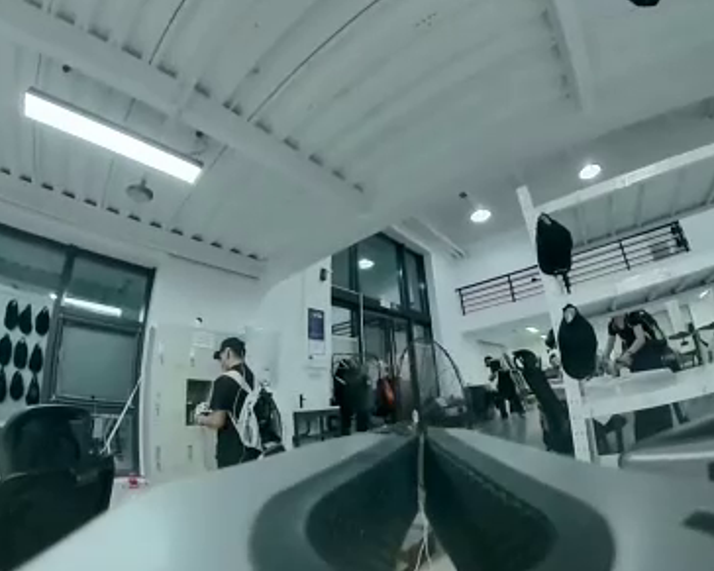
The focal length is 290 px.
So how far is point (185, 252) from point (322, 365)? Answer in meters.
~2.288 m
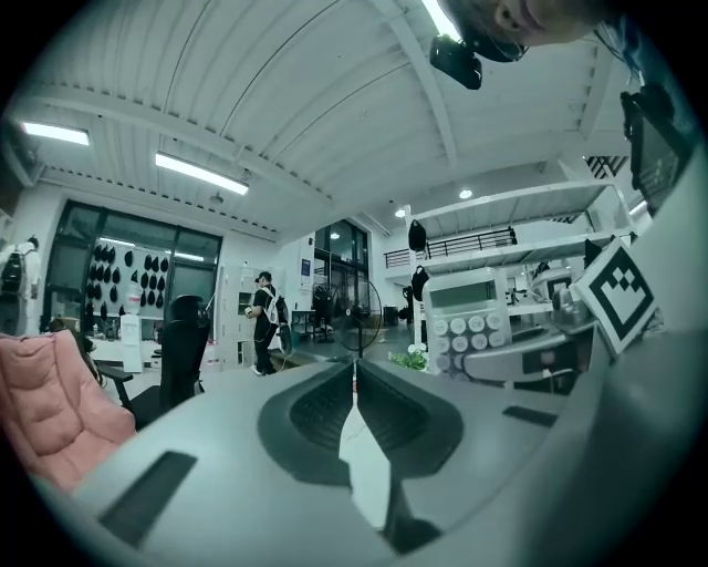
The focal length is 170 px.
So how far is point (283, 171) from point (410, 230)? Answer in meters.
~1.862 m
